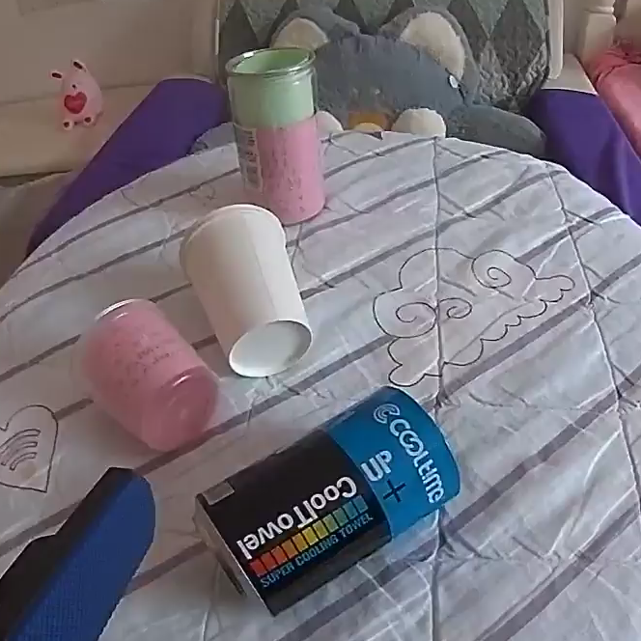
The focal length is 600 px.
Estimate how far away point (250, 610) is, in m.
0.250
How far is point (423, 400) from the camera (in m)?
0.348
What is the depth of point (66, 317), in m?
0.392
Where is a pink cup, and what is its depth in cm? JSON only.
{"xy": [145, 376], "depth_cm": 28.9}
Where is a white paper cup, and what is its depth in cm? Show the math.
Position in the image: (236, 263)
Opposite edges: (219, 208), (274, 373)
Span in pixels = √((274 − 219)² + (373 − 208)²) = 174 px
True span ≈ 11.1 cm
Distance from the camera = focal length × true span ÷ span in pixels = 600 × 11.1 ÷ 174 = 38.3 cm
